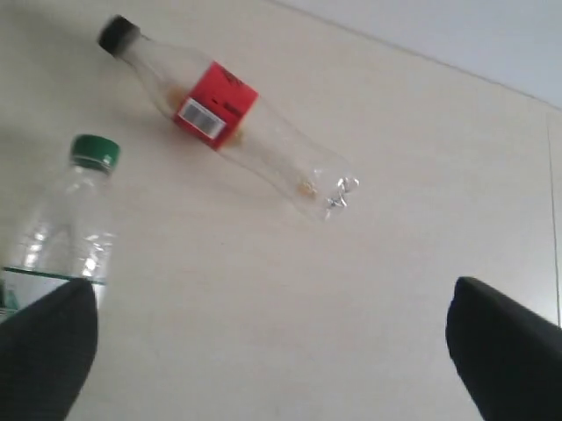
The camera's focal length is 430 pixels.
Question: Which way and how far, horizontally and vertically, to line the fingers up with the red-labelled bottle located at (x=224, y=123)? (Unit: millimetres) Digits only. Count left and down as positive.
Answer: [+41, -3]

Question: What distance along the pointing axis separates the jaws from the green-capped bottle located at (x=57, y=238)? (Unit: millimetres) Digits only.
Answer: 194

Question: Which way must you shift to be aligned with the green-capped bottle located at (x=57, y=238): left or right?
Answer: left

Question: Depth to the red-labelled bottle located at (x=224, y=123), please. (Unit: millimetres) Digits only.
Answer: 346

